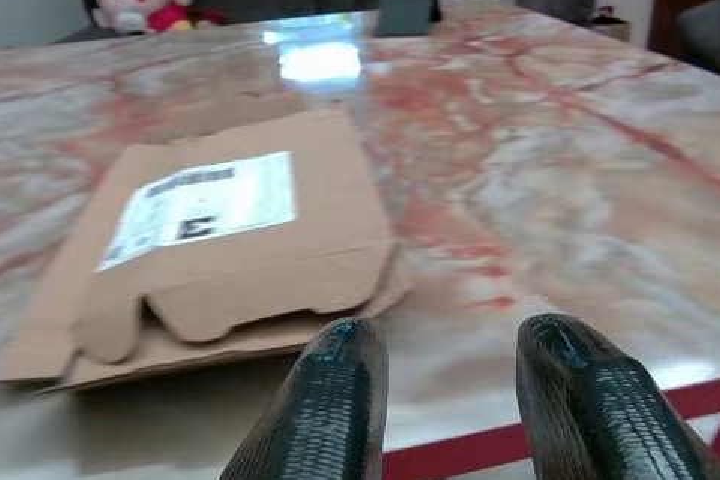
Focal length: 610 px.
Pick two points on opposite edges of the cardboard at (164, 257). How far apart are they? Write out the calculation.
Actual size ≈ 17.0 cm
Edges: (41, 282), (384, 213)
Apparent size = √((384 − 41)² + (282 − 213)²) = 350 px
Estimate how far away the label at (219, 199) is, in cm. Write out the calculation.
Actual size ≈ 9.9 cm
Edges: (117, 226), (293, 180)
Apparent size = √((293 − 117)² + (226 − 180)²) = 182 px
Depth = focal length × actual size / apparent size = 610 × 9.9 / 182 = 33.2 cm
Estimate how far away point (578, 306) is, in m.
0.261
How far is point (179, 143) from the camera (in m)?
0.447
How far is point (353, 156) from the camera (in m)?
0.370
